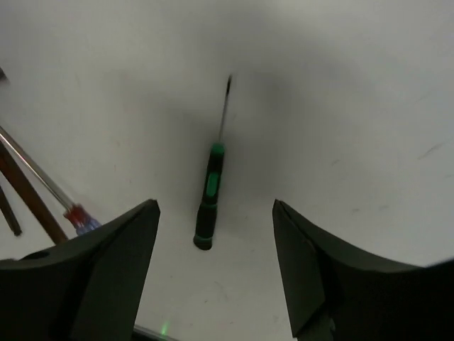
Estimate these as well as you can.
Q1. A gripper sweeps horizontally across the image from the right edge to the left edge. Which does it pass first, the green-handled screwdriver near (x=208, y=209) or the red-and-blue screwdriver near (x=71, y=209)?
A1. the green-handled screwdriver

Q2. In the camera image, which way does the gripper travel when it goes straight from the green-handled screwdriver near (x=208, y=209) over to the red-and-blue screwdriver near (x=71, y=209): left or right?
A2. left

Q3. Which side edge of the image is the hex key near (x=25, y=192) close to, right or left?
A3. left

